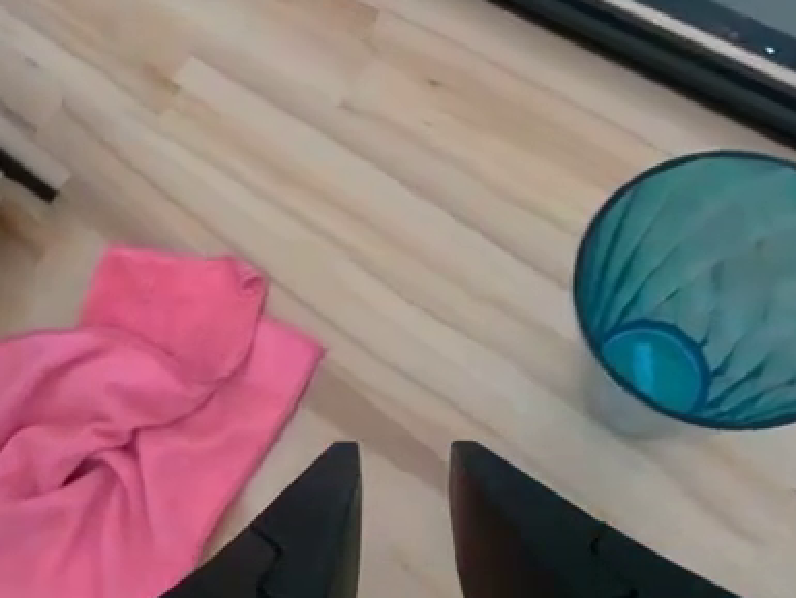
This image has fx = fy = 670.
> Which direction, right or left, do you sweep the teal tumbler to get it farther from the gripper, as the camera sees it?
Right.
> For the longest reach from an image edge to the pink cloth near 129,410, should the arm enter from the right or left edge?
Right.
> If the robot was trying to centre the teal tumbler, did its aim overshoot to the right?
No.
